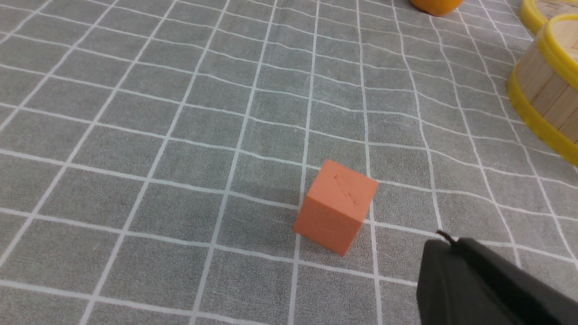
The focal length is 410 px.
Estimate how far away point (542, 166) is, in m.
0.35
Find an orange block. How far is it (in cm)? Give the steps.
Position in the image: (337, 207)
Edge pixels: (317, 244), (353, 170)
Size in pixels = sqrt((353 - 317)^2 + (244 - 170)^2) = 82 px
Actual size: about 4.7 cm
Distance from the camera = focal length * actual size / size in pixels = 410 * 4.7 / 82 = 23.5 cm
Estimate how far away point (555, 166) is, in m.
0.35
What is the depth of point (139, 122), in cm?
27.5
